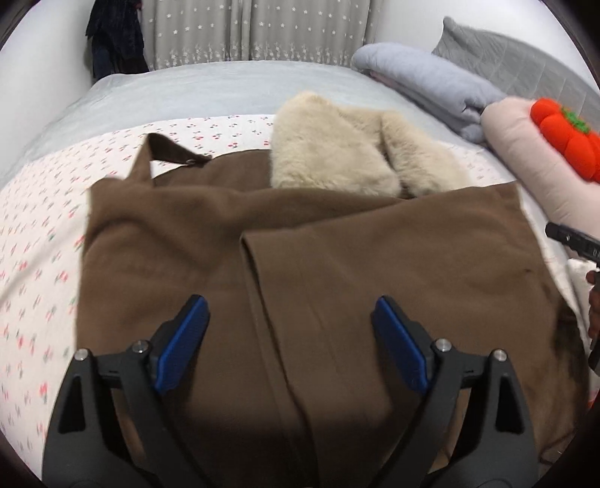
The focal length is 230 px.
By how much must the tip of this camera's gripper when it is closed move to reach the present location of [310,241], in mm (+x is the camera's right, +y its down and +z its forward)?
(12, -32, 5)

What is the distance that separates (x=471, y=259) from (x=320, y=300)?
0.13 metres

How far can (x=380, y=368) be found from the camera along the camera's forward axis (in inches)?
3.59

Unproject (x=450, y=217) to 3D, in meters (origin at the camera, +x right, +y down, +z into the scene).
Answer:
(0.131, -0.017, 0.157)

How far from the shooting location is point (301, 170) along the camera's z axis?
0.587 feet

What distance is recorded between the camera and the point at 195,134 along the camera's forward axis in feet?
0.98

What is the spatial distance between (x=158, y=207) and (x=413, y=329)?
0.15m

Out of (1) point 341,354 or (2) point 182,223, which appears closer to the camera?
(1) point 341,354

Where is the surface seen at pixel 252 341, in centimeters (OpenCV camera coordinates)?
(-1.8, 5.0, 10.1)

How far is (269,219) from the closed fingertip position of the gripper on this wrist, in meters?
0.05

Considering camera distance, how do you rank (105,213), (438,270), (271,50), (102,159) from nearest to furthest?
(105,213)
(438,270)
(102,159)
(271,50)

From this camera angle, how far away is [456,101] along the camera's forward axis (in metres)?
0.46

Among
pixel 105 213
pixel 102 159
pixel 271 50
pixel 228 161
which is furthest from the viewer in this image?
pixel 271 50

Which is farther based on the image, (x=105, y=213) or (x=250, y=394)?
(x=105, y=213)

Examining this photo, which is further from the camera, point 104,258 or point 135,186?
point 135,186

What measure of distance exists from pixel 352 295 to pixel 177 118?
409mm

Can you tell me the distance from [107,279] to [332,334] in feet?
0.41

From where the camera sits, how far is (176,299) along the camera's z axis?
0.359 ft

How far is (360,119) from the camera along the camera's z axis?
0.853ft

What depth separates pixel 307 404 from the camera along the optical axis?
0.258 feet

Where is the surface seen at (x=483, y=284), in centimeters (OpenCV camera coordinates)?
(14.0, 3.4, 12.2)

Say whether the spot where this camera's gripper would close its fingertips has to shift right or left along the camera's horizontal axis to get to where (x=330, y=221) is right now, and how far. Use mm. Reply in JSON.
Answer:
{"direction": "right", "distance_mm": 26}

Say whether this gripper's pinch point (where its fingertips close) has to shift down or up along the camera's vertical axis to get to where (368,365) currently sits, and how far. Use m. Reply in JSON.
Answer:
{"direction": "down", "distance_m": 0.026}

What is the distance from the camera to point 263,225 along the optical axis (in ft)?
0.46

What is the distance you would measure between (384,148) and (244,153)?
0.16 metres

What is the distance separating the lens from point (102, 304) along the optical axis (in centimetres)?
9.1

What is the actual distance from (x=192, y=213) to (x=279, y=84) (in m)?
0.59
